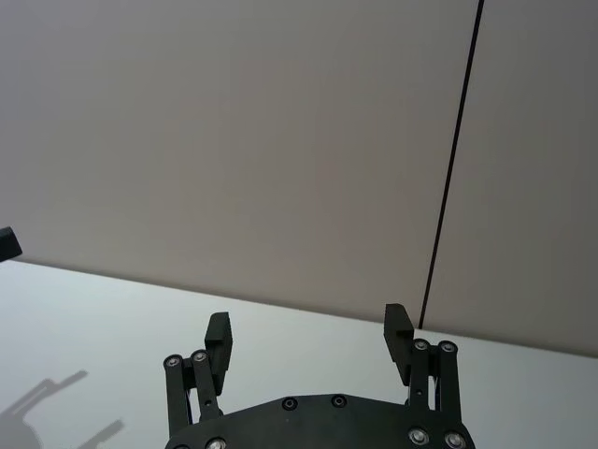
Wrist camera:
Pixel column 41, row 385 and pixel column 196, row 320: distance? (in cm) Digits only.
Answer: 16.3
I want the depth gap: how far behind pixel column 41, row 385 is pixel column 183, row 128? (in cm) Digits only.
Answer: 11.0
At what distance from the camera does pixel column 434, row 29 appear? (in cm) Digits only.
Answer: 37.3
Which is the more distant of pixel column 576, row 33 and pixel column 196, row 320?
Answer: pixel column 196, row 320
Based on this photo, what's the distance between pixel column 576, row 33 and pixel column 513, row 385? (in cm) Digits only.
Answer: 36.2
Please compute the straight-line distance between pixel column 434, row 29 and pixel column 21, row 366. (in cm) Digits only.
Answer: 54.6
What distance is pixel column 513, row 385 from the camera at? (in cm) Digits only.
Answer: 39.4
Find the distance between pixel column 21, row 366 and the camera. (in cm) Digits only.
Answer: 37.4
